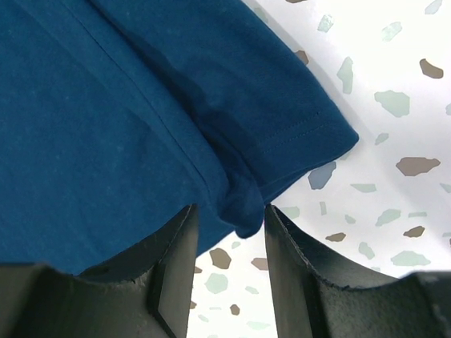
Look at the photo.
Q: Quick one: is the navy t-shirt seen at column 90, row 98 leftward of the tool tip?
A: Yep.
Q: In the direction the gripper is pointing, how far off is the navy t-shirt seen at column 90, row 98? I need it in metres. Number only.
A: 0.070
